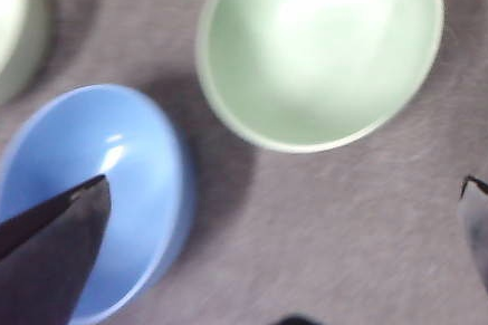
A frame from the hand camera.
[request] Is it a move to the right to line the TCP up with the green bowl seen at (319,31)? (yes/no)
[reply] Yes.
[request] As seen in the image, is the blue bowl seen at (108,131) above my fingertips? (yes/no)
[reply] Yes.
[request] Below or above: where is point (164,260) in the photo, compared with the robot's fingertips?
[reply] Below.
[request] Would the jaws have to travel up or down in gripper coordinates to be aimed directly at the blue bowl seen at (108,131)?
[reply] Down.
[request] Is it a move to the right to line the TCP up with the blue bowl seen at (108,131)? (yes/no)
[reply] No.
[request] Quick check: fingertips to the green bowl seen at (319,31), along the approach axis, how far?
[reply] About 7.9 in.
